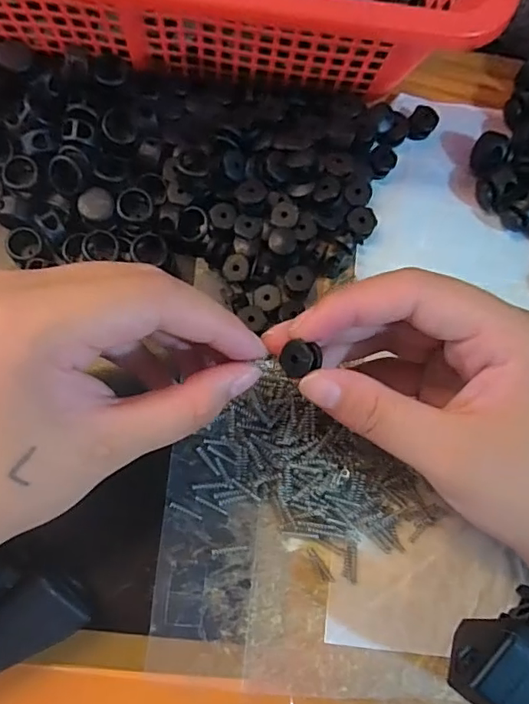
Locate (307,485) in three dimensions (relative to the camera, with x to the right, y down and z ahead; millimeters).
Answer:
(18, 61, 227)

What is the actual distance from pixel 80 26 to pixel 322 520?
0.795ft

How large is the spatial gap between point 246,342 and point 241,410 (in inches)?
2.70

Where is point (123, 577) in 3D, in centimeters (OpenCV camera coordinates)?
(-6.3, 10.1, 21.5)

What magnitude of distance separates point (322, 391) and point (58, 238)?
146 mm

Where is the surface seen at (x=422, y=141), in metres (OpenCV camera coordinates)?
(0.078, -0.102, 0.295)

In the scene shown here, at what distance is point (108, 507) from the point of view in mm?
219

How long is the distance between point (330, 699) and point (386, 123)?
27.3 cm

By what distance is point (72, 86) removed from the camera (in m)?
0.261

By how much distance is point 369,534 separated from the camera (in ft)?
0.758

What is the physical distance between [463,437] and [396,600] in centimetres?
9.7

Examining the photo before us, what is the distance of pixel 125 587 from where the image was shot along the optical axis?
21.4 cm

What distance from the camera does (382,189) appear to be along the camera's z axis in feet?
0.936

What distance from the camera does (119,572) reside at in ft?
0.704

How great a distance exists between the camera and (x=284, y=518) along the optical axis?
0.752ft

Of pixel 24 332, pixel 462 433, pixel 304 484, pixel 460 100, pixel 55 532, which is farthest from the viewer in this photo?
pixel 460 100

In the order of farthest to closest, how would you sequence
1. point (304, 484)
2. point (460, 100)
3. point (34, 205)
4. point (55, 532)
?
point (460, 100) → point (34, 205) → point (304, 484) → point (55, 532)

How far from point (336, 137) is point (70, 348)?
6.93 inches

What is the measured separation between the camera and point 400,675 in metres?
0.218

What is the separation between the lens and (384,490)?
0.776 feet

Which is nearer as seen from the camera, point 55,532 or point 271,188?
point 55,532

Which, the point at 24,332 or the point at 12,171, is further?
the point at 12,171
